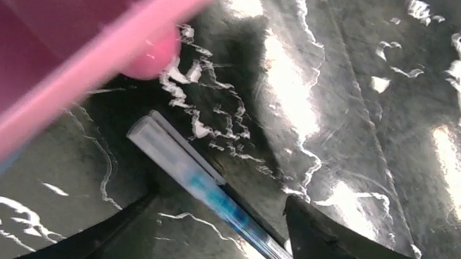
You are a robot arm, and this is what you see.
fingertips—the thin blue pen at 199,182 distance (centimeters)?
1.5

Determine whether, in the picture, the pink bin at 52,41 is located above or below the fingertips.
above

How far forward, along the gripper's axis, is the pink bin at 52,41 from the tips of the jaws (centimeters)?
1.8

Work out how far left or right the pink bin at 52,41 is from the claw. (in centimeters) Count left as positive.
5.5

